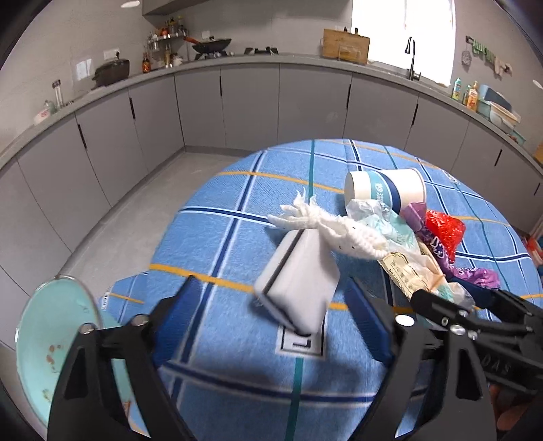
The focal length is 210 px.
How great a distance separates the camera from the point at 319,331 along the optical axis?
14.1 centimetres

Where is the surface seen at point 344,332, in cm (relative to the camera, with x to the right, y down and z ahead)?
(5.6, 8.5, 13.9)

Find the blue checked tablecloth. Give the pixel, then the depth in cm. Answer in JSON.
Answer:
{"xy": [237, 210], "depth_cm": 22.3}

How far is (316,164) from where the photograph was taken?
29.8 centimetres

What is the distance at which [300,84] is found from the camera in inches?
40.84

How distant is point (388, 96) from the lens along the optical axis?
91.0cm

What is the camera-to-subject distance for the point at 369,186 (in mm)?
199

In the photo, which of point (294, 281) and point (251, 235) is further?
point (251, 235)

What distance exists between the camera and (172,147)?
1445 millimetres

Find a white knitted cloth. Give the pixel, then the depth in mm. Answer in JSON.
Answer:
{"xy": [339, 231], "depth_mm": 122}

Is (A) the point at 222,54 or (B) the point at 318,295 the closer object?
(B) the point at 318,295

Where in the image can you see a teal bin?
(51, 339)

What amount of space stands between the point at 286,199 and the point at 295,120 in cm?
116.4

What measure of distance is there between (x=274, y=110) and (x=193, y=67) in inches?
26.43

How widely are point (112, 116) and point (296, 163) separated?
119.5 centimetres

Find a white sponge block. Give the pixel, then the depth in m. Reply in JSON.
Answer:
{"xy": [299, 288], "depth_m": 0.114}

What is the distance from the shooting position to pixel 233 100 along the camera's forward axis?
1.219 meters

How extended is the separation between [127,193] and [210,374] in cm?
140.9

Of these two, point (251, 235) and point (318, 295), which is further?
point (251, 235)

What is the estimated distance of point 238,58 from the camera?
982 millimetres

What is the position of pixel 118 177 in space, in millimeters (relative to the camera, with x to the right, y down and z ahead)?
(-949, -280, 1019)
